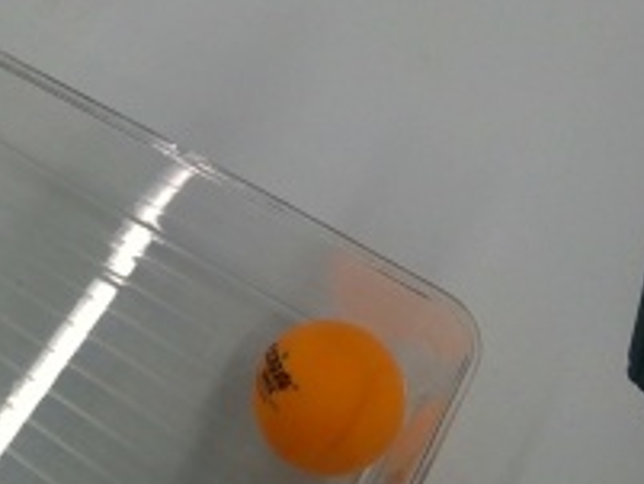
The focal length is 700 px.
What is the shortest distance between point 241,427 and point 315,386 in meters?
0.051

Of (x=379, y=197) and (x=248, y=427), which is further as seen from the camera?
(x=379, y=197)

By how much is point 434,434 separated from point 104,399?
0.102 metres

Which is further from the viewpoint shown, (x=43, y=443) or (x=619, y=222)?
(x=619, y=222)

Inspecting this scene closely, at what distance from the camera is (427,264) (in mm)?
236

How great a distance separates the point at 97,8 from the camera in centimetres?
26.9

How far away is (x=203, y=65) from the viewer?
0.853ft

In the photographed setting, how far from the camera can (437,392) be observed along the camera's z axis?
0.221 meters

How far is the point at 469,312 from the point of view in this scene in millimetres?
228

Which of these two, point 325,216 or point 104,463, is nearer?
point 104,463

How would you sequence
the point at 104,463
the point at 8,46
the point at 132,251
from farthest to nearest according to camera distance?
1. the point at 8,46
2. the point at 132,251
3. the point at 104,463

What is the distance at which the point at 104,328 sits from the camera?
0.735 feet

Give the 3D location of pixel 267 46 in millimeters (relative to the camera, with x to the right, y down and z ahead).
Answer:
(-21, -75, 263)

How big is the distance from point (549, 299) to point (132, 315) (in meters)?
0.134

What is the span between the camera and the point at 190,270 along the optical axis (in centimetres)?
23.1

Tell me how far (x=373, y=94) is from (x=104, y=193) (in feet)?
0.342

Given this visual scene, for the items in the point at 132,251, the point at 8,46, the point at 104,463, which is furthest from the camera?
the point at 8,46

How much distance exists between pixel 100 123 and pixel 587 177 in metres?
0.173

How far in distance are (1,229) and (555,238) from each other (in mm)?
189

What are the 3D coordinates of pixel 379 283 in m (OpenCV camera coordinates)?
(0.018, 0.013, 0.232)

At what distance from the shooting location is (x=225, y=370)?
0.221 meters

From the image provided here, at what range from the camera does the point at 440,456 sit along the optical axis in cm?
21.6

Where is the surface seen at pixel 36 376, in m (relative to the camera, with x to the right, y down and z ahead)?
(-0.093, 0.044, 0.218)
